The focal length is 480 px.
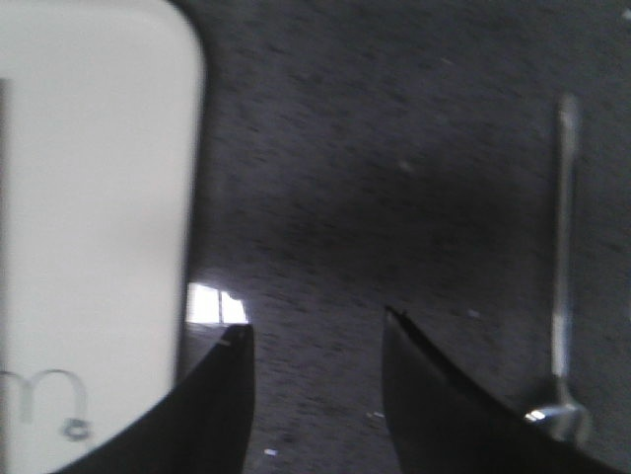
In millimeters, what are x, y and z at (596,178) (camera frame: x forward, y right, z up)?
(224, 130, 22)

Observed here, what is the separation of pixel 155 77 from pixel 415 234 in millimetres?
129

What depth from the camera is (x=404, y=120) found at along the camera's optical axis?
8.40 inches

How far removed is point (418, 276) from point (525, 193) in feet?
0.202

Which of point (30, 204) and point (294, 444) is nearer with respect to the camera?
point (30, 204)

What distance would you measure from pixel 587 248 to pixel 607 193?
0.027 m

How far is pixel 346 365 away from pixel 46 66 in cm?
17.7

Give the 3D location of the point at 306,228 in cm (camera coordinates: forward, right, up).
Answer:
(21.3, -0.3, -0.1)

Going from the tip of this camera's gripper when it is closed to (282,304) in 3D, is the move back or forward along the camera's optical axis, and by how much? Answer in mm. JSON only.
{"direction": "forward", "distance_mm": 98}

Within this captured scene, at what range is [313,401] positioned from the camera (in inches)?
8.65

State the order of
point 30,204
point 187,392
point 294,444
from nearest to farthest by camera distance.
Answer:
point 187,392 < point 30,204 < point 294,444

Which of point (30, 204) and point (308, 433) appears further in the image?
point (308, 433)

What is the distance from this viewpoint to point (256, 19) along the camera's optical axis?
0.204 metres

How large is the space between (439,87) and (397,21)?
3.3 cm

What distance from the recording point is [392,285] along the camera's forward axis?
8.62 inches

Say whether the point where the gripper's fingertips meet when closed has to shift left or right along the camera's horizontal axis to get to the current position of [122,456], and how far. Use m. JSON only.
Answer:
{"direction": "left", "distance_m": 0.028}

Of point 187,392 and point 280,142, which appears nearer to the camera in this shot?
point 187,392

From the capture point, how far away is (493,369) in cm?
22.7

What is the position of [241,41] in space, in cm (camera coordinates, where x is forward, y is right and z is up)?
(20.4, -3.0, 7.7)

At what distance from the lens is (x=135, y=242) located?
0.671ft

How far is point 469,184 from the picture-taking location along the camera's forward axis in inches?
8.60

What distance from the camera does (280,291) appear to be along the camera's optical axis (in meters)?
0.214

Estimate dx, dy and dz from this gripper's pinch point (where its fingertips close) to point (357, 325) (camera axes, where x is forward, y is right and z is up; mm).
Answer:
(102, 17, -13)

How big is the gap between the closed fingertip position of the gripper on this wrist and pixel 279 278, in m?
0.099

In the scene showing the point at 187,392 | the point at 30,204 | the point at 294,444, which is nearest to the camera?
the point at 187,392

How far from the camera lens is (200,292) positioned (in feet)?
0.691

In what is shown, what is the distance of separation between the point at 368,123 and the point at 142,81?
96 mm
